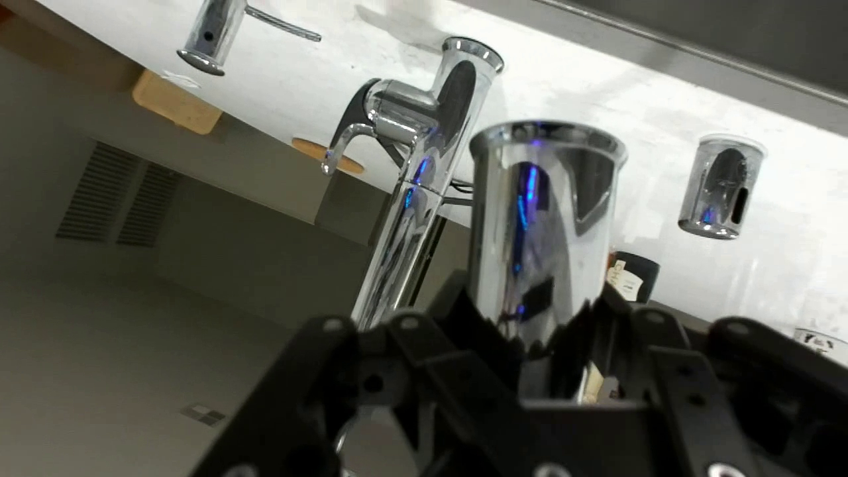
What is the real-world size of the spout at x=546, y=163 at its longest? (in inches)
2.4in or so.
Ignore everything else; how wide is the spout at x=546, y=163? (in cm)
My estimate is 3.9cm.
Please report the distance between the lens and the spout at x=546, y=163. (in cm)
I'd estimate 13.2cm.
